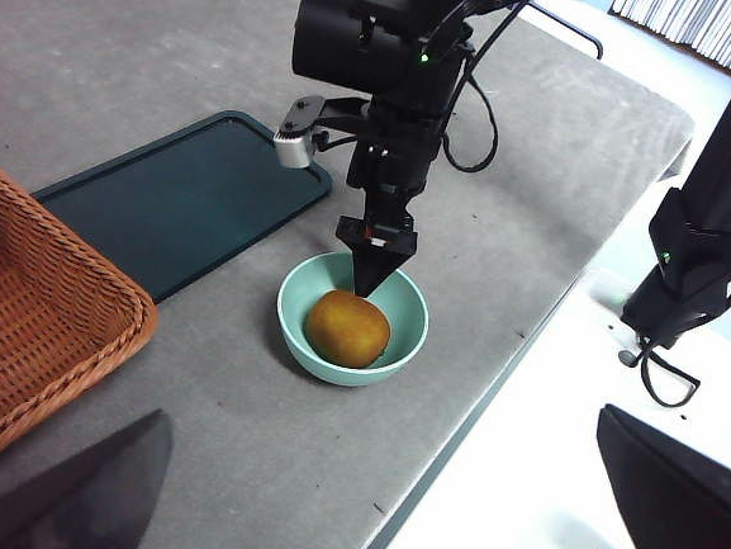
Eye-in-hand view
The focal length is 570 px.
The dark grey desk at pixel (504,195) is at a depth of 26.7 inches.
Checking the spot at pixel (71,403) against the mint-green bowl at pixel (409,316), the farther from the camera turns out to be the mint-green bowl at pixel (409,316).
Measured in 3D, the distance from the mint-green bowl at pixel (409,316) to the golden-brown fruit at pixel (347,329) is 2.4 inches.
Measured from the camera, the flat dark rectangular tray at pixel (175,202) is 22.2 inches away.
